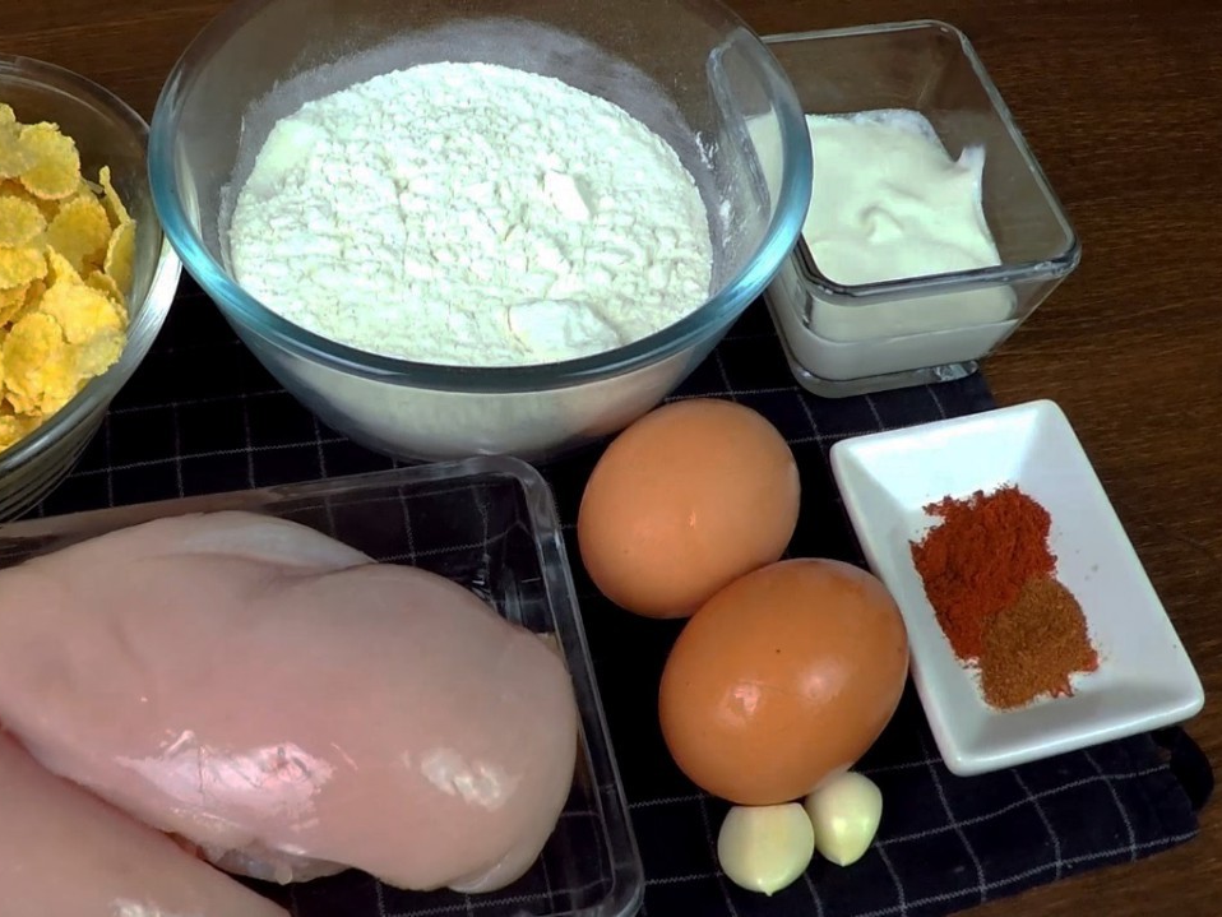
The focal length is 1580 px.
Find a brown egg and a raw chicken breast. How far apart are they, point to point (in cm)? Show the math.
Brown egg: pixel (785, 681), depth ≈ 33.9 cm
Raw chicken breast: pixel (272, 699), depth ≈ 31.1 cm
Gap in the image plane ≈ 10.7 cm
Depth gap = 33.9 - 31.1 = 2.8 cm
Distance = √(gap in the image plane² + depth gap²) = √(10.7² + 2.8²) = 11.1 cm
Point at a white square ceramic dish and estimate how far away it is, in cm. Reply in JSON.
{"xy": [1084, 568], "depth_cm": 38.9}
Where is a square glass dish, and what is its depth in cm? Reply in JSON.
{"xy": [931, 302], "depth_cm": 40.3}
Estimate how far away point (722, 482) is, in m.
0.362
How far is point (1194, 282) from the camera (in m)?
0.460
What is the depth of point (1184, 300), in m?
0.456
